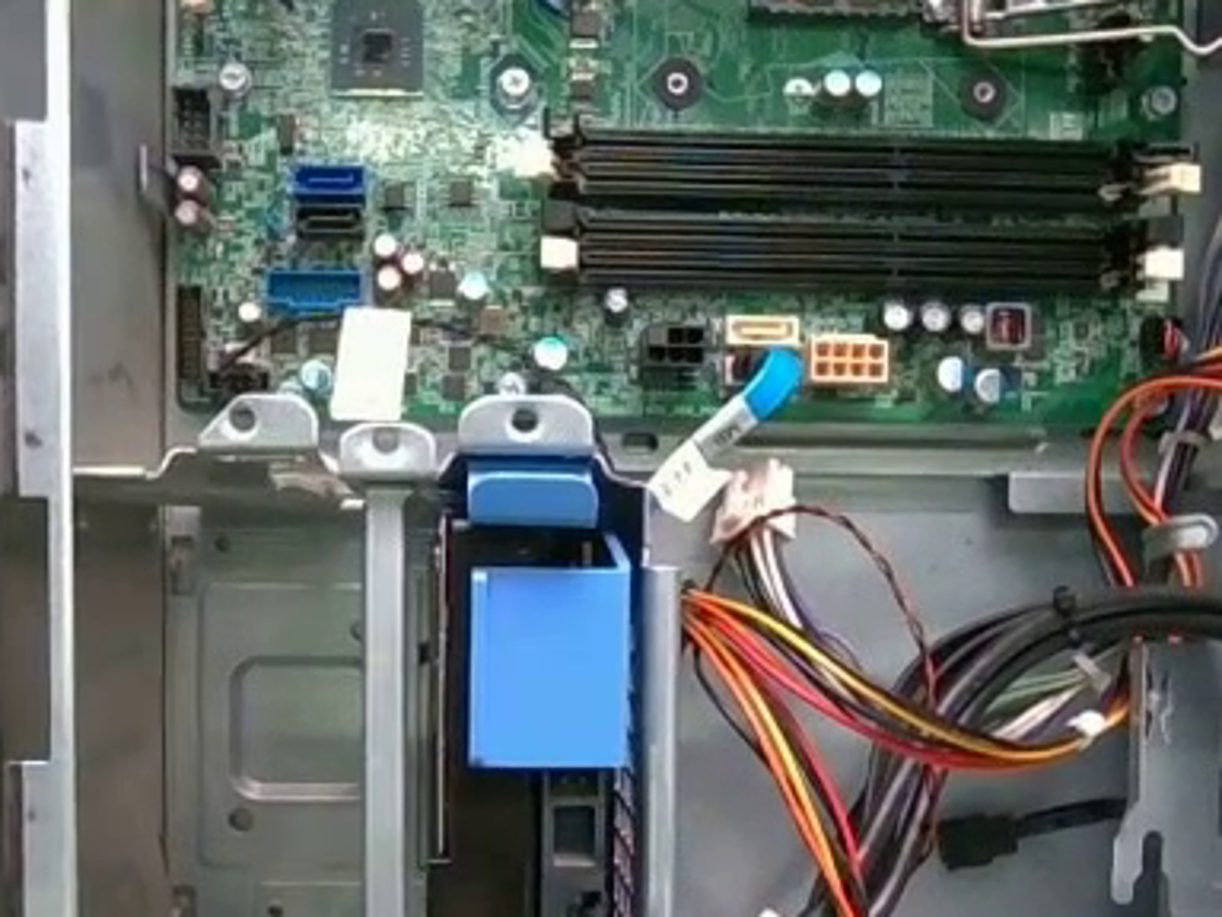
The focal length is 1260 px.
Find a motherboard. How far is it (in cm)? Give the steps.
Position in the image: (612, 93)
Opposite edges: (174, 111), (1179, 121)
Apparent size = √((1179 − 174)² + (121 − 111)²) = 1005 px
Physical size ≈ 24.3 cm
Distance = focal length × physical size / apparent size = 1260 × 24.3 / 1005 = 30.5 cm
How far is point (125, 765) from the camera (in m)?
0.27
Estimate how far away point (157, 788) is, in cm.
30.4
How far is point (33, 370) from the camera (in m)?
0.15
